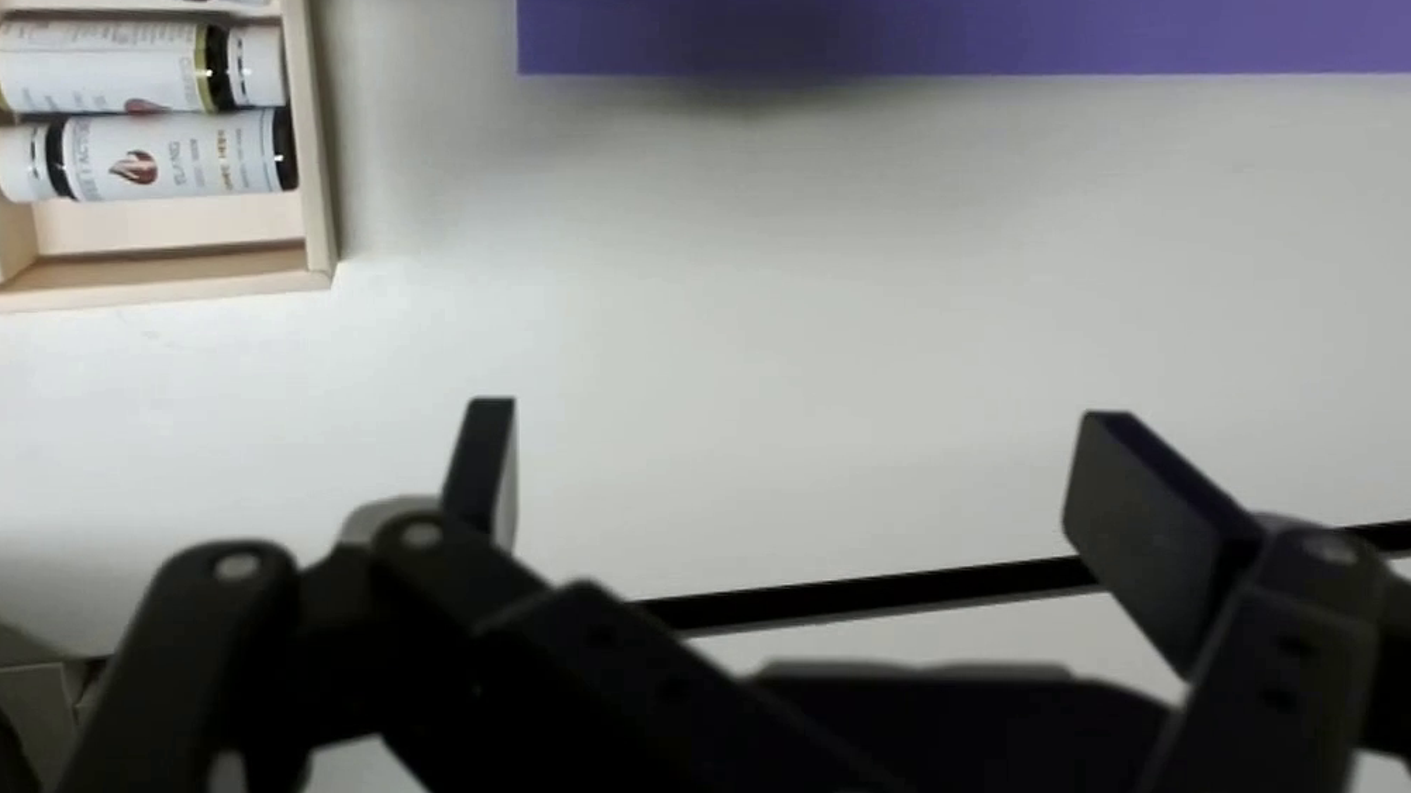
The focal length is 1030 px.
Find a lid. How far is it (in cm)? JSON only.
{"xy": [254, 42], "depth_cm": 28.2}
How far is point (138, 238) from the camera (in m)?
0.305
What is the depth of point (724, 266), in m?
0.347
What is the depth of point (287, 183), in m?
0.294
